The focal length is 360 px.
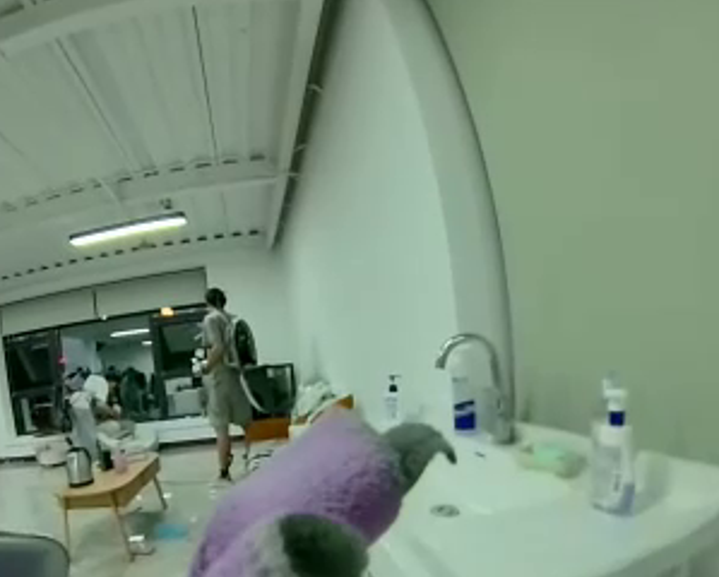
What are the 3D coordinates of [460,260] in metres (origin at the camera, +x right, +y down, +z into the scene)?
(0.307, -0.089, 1.191)

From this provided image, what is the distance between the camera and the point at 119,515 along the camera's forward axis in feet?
4.392

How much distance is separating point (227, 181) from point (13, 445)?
4353 mm

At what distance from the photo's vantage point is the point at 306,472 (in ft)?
0.288

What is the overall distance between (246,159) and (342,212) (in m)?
1.567

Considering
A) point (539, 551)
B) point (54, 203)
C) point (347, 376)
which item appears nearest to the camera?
point (539, 551)

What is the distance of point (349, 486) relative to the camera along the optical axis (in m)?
0.085

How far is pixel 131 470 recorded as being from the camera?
1686 millimetres

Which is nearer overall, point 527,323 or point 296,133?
point 527,323

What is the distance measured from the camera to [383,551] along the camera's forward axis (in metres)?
0.348

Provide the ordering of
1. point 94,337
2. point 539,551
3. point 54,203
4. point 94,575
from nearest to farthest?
1. point 539,551
2. point 94,575
3. point 54,203
4. point 94,337

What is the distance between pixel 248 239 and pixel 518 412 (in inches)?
164.61

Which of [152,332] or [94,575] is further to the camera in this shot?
[152,332]

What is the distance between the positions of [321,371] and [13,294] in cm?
421.0

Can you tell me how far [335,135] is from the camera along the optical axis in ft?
7.271

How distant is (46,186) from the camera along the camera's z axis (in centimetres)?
255.8

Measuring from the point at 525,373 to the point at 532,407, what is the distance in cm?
10.0

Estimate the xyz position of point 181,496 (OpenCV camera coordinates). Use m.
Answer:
(-1.364, 1.615, 2.305)

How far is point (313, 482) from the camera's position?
0.278ft

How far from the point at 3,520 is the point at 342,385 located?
9.586 ft

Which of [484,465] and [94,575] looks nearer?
[484,465]

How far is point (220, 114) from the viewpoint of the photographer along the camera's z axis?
261.4 cm

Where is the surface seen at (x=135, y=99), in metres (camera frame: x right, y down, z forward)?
(-1.343, -1.362, 2.150)
